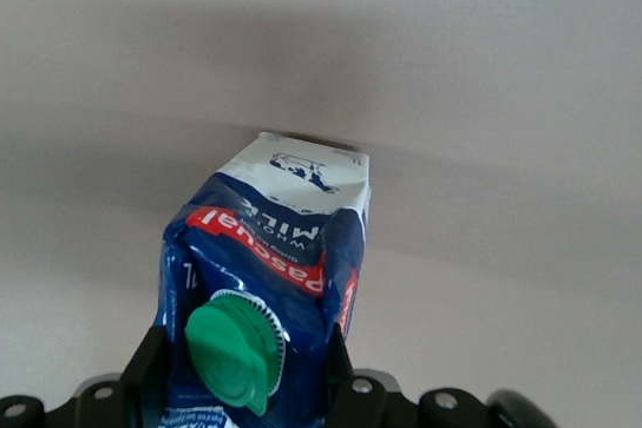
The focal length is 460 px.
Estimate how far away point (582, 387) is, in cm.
37.0
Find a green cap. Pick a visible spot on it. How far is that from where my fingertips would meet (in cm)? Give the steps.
Where the fingertips would meet: pixel (244, 344), depth ~ 16.4 cm
Green cap: pixel (233, 350), depth ~ 13.0 cm
Forward = object depth - fingertip depth = 13.0 - 16.4 = -3.4 cm
Right of the fingertips ~ -0.1 cm
Down from the fingertips ~ -1.1 cm
Total distance = sqrt(forward**2 + right**2 + down**2) = sqrt((-3.4)**2 + (-0.1)**2 + (-1.1)**2) = 3.6 cm
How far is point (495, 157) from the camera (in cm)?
30.7
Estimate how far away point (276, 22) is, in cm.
29.5
